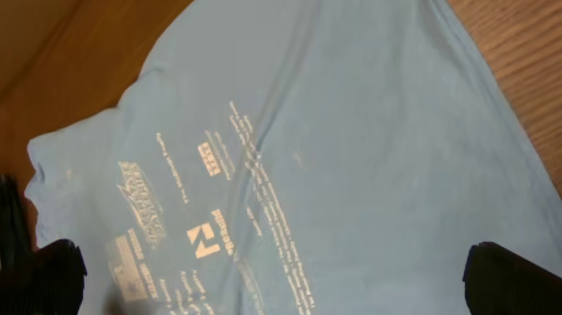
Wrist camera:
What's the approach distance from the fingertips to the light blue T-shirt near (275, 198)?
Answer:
About 0.299 m.
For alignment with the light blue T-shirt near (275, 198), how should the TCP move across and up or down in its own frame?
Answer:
Left: 0.001 m and down: 0.201 m.
